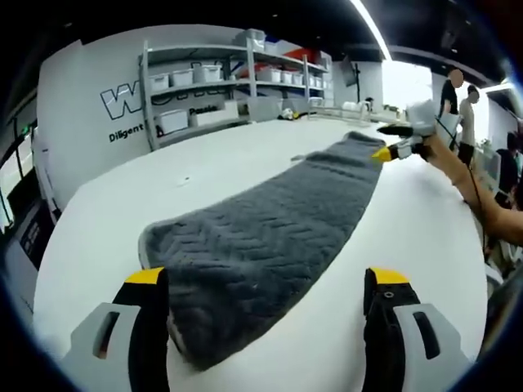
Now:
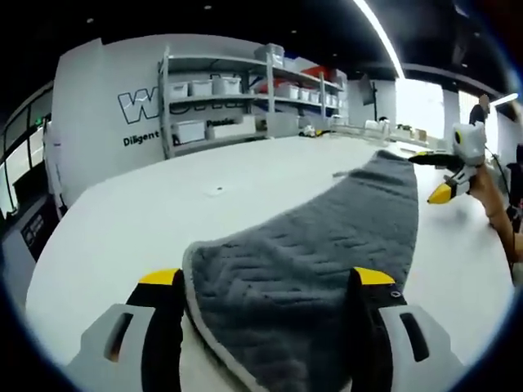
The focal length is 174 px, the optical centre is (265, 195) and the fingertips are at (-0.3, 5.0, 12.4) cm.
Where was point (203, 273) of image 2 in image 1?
[154, 247]
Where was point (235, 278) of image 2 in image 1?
[178, 250]
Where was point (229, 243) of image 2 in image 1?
[177, 222]
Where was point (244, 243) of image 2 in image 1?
[189, 223]
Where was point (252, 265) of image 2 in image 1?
[191, 240]
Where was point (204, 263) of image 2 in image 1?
[155, 239]
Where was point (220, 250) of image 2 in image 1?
[171, 229]
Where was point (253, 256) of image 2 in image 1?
[194, 233]
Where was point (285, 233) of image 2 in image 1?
[223, 215]
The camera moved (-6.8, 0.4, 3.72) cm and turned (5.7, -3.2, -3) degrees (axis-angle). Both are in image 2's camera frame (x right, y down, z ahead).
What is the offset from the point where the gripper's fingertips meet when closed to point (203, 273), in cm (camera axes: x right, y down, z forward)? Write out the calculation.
In image 1: (154, 247)
Lens distortion: too large to triangulate
Depth by eye ~ 13.1 cm
Right of the camera ~ -5.3 cm
Down from the camera ~ 6.6 cm
From the fingertips = (right, down, depth) - fingertips = (-5.3, 6.6, 13.1) - (-0.3, 5.0, 12.4) = (-5.0, 1.6, 0.7) cm
If I closed now, would that point be between the fingertips? no
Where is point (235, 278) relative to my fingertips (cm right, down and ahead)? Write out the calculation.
In image 1: (178, 250)
Lens distortion: too large to triangulate
Depth by eye ~ 13.3 cm
Right of the camera ~ -2.5 cm
Down from the camera ~ 7.0 cm
From the fingertips = (right, down, depth) - fingertips = (-2.5, 7.0, 13.3) - (-0.3, 5.0, 12.4) = (-2.2, 2.0, 0.9) cm
If I closed now, would that point be between the fingertips? no
